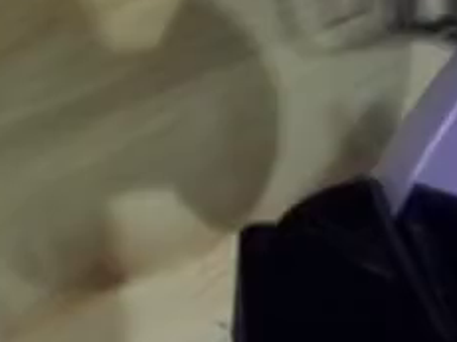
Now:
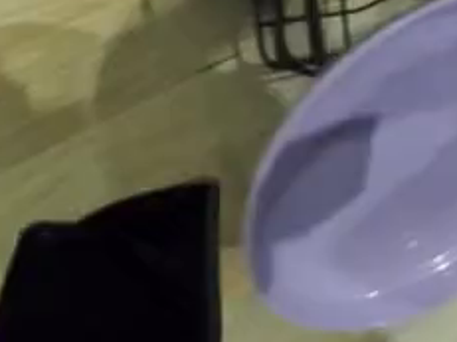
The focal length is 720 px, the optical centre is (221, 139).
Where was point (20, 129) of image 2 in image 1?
[145, 68]
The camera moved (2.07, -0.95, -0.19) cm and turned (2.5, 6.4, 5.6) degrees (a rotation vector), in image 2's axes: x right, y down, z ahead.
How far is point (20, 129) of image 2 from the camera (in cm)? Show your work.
Same point in image 1: (145, 68)
Lens distortion: small
Corrected for the turn = (145, 68) rotated by (-2.5, -6.4, -5.6) degrees = (58, 110)
Shift in x = 58 − 20 = 38 px
Pixels from centre = 58 − 221 = -163 px
Depth = (focal length × move right − pixels from centre × move ahead) ÷ shift = (720 × 2.07 − (-163) × (-0.19)) ÷ 38 = (1490.4 − 30.97) ÷ 38 = 1459.43 ÷ 38 = 38.4 cm
